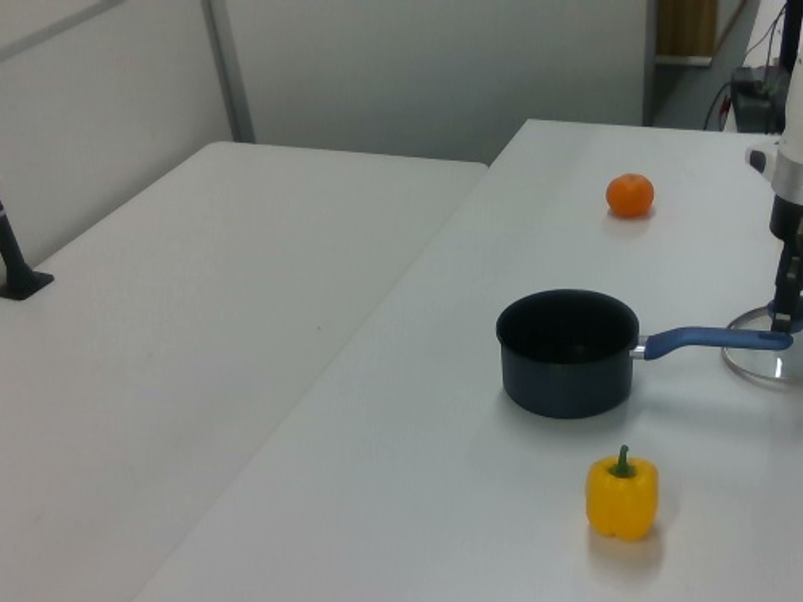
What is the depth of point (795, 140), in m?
1.042
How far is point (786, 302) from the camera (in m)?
1.149
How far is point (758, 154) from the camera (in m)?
1.119
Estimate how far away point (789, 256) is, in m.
1.121
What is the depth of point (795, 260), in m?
1.122
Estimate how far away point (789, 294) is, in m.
1.121
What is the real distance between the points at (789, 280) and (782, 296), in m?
0.025
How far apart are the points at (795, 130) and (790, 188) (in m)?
0.064
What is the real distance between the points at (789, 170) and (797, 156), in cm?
2.0
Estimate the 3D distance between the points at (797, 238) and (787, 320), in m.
0.109
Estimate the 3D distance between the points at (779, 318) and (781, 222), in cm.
12.3
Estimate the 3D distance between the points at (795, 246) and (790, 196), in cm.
6.4
